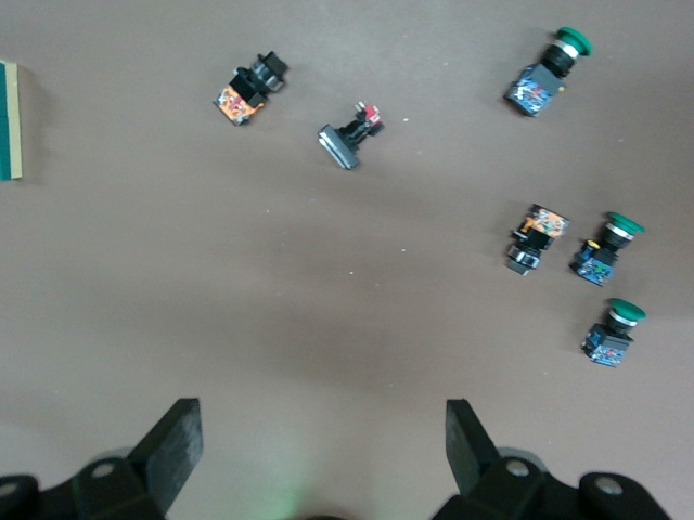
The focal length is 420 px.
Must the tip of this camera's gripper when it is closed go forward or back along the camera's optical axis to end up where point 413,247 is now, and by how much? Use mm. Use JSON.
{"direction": "forward", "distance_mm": 327}

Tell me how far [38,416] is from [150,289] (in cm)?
28.2

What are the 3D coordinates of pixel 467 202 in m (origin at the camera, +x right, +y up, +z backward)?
(0.132, 0.067, -0.470)

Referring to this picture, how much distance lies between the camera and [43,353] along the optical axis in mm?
556

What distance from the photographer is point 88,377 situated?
56.9 cm

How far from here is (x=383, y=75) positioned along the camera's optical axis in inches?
16.78

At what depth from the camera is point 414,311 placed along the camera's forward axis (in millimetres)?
520

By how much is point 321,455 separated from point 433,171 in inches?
16.88

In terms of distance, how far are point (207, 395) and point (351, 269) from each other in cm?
27.4

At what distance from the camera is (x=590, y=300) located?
1.671 feet

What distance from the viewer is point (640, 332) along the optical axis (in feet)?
1.71

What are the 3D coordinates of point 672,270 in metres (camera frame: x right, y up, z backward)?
(0.383, -0.010, -0.492)

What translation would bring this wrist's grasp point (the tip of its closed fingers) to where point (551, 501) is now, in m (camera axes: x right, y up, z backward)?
(0.059, 0.003, 0.065)

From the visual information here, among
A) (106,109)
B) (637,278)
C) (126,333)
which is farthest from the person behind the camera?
(126,333)

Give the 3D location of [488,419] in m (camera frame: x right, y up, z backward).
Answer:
(0.191, -0.219, -0.576)

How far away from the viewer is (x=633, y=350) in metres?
0.53

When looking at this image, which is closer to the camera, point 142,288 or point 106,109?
point 106,109

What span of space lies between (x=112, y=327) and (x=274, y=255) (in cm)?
24.2

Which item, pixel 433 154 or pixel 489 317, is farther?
pixel 489 317

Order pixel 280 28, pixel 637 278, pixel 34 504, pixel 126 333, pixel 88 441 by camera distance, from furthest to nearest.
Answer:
1. pixel 88 441
2. pixel 126 333
3. pixel 637 278
4. pixel 280 28
5. pixel 34 504

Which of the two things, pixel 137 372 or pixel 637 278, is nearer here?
pixel 637 278

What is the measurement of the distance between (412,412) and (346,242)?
26.1cm

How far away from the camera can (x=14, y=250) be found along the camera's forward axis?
505 millimetres

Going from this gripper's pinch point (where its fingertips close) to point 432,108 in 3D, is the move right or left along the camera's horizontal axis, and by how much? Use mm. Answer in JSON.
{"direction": "right", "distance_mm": 97}

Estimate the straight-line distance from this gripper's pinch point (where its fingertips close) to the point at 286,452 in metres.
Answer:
0.50

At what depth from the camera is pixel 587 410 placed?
56.6 cm

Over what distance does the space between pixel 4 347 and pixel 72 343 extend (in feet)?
0.30
